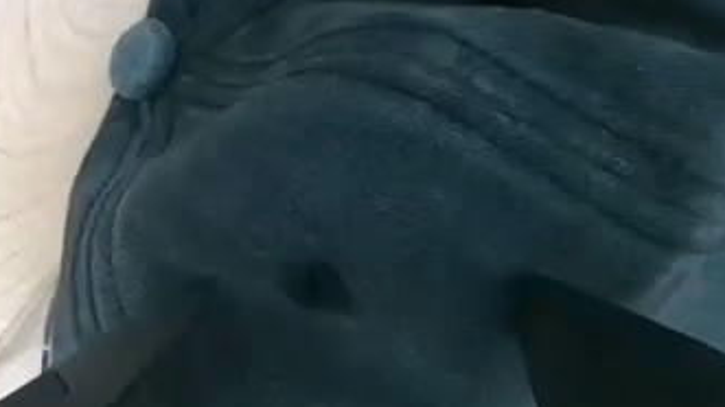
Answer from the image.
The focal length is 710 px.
1. After rotating the image 180 degrees, does the hat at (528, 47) appear to the left of the round top button at (143, 53)?
yes
2. Which side border of the image, right or left, has less space between it and the hat?
right
